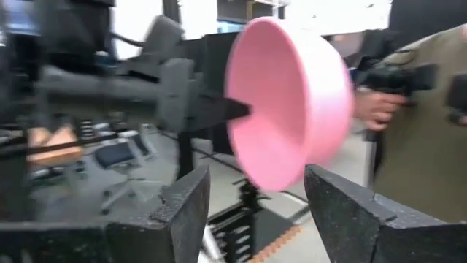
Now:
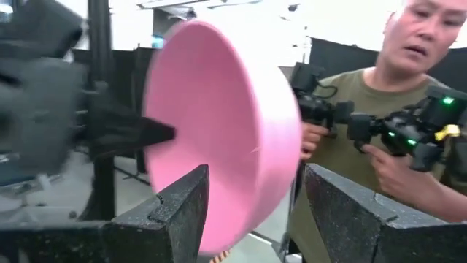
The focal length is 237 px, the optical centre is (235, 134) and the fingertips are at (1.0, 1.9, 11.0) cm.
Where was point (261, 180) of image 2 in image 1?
[309, 151]
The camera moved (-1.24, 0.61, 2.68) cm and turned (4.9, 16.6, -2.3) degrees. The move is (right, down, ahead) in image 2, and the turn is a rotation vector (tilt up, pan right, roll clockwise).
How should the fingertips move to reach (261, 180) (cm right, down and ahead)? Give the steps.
In image 1: (309, 151)
Lens distortion: small
Without the rotation = (309, 151) rotated by (-4.9, -16.6, 2.3) degrees = (237, 172)
Parallax in x = 237 - 261 = -24 px
Pixels from centre = 237 - 235 = 2 px
Depth = (focal length · move right - pixels from centre · move ahead) / parallax = (237 · (-1.24) - 2 · 2.68) / (-24) = (-293.88 - 5.36) / (-24) = -299.24 / (-24) = 12.5 cm
Right of the camera = (x - centre x) · depth / focal length = (261 - 235) · 12.5 / 237 = 1.4 cm
Down from the camera = (y - centre y) · depth / focal length = (180 - 134) · 12.5 / 237 = 2.4 cm
From the fingertips = (right, down, depth) - fingertips = (1.4, 2.4, 12.5) - (1.0, 1.9, 11.0) = (0.4, 0.5, 1.5) cm
Would the fingertips close on that exact spot? maybe
